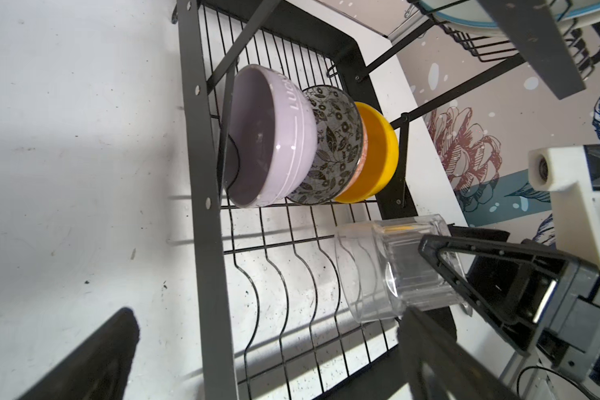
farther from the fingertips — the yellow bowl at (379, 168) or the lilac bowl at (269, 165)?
the yellow bowl
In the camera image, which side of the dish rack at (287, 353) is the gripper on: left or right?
left
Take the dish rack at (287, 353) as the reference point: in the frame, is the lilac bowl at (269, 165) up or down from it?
up
